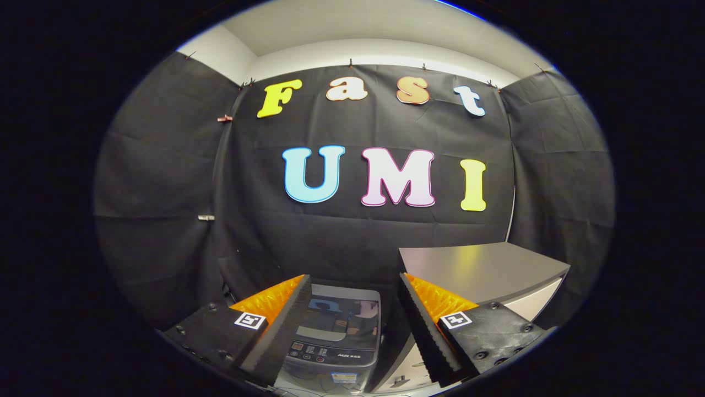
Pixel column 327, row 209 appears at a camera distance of 857 mm.
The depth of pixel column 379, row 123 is 843 mm.
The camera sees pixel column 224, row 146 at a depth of 868 mm.
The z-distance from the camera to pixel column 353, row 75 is 851 mm.
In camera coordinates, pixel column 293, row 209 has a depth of 867 mm.
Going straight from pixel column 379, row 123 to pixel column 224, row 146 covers 968 mm.
